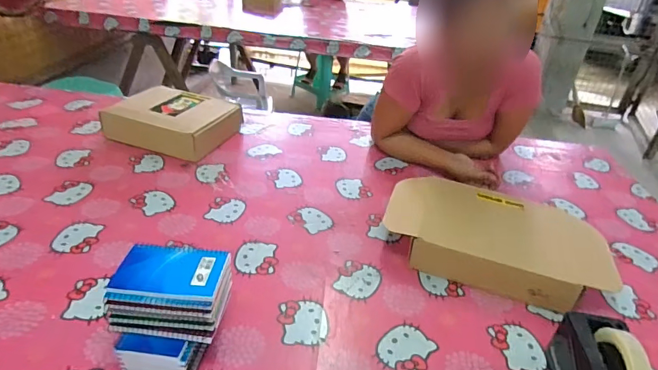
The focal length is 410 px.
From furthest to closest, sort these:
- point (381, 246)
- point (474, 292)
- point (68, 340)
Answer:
point (381, 246) > point (474, 292) > point (68, 340)

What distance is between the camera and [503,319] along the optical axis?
0.667 metres

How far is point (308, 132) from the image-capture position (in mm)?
1153

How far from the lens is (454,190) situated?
0.824 metres

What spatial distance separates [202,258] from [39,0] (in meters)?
2.071

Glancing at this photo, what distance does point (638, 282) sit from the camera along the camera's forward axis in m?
0.765

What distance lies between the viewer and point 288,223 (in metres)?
0.819

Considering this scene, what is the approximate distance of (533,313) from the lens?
2.235ft

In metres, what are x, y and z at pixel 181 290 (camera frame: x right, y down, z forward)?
(-0.183, 0.129, 0.522)

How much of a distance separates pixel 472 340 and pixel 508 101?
22.19 inches

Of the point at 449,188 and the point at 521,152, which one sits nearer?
the point at 449,188

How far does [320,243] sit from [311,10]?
2.235 metres

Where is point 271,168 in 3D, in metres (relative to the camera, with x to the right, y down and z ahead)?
(-0.138, -0.042, 0.991)

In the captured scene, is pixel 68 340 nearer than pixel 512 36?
Yes

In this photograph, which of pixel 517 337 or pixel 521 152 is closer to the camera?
pixel 517 337

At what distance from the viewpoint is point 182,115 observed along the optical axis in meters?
0.999

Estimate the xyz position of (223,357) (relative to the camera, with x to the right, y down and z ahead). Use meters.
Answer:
(-0.143, 0.233, 0.579)

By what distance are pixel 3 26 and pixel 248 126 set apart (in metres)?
1.604

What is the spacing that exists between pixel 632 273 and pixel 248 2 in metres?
2.277

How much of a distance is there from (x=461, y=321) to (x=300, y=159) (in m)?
0.537

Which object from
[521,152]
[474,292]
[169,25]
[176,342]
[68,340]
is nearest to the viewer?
[176,342]

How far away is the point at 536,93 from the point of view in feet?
3.002

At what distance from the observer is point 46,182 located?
883 millimetres
